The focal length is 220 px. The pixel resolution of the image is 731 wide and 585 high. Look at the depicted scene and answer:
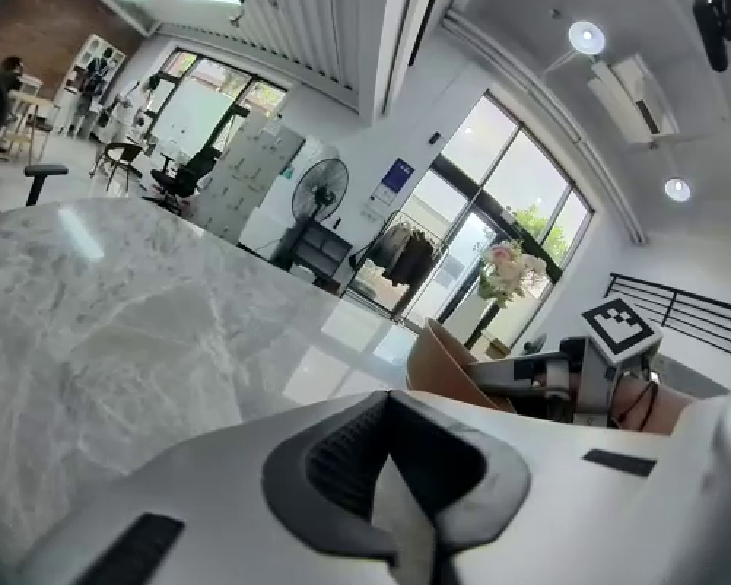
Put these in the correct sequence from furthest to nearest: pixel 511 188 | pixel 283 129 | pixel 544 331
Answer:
pixel 544 331
pixel 511 188
pixel 283 129

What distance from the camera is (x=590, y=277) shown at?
3.454 metres

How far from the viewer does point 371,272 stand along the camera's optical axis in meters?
3.547

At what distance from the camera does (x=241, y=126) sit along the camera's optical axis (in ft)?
7.580

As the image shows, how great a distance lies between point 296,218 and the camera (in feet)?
8.489

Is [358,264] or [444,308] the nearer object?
[358,264]

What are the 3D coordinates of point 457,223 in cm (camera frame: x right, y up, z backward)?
(151.8, 114.6, -337.3)

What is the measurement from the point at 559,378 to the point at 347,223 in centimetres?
315.5

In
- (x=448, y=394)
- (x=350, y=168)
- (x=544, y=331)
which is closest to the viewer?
(x=448, y=394)

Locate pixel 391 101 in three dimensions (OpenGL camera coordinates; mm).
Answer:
(301, 2556, -2362)

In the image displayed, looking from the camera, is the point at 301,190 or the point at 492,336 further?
the point at 492,336

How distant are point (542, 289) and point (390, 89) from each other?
4572 mm

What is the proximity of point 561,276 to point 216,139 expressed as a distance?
23.387 ft

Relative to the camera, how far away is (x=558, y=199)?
331.3cm

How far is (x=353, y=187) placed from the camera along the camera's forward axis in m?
2.955

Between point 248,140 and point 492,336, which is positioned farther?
point 492,336

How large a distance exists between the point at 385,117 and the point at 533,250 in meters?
3.540

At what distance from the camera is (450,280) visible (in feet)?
12.024

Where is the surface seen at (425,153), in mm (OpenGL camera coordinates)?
(866, 2083, -2883)

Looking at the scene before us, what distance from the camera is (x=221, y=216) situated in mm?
2596

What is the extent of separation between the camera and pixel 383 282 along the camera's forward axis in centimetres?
363.5

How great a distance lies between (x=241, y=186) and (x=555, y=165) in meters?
5.552

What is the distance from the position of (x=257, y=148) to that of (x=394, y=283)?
2.575 m
